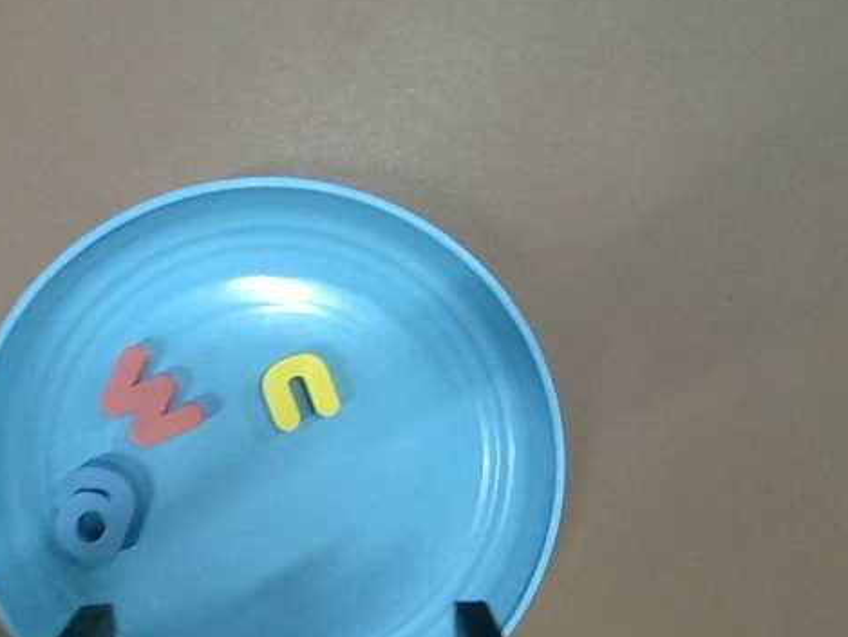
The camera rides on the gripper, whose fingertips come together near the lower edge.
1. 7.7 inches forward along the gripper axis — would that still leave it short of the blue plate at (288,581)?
No
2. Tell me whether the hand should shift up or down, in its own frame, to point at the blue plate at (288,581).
Down
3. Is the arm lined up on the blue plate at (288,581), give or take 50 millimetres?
Yes
